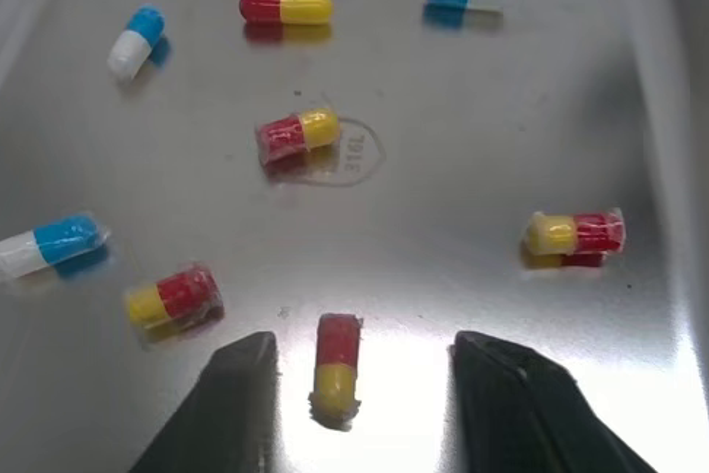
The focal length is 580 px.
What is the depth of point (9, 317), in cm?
10.6
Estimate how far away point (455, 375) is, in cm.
10.0
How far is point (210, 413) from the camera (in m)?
0.076
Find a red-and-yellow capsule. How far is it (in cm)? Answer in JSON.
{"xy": [260, 6], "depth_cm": 13.9}
